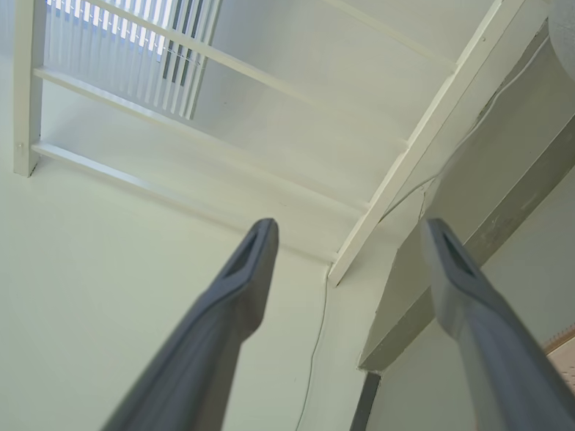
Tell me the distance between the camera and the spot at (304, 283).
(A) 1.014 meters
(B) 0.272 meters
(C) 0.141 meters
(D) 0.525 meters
A

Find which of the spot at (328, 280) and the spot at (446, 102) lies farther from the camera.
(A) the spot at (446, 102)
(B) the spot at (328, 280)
B

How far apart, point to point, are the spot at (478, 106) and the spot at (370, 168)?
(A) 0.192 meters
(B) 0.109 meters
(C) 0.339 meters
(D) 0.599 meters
C

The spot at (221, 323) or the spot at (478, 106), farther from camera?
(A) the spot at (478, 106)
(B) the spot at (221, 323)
A

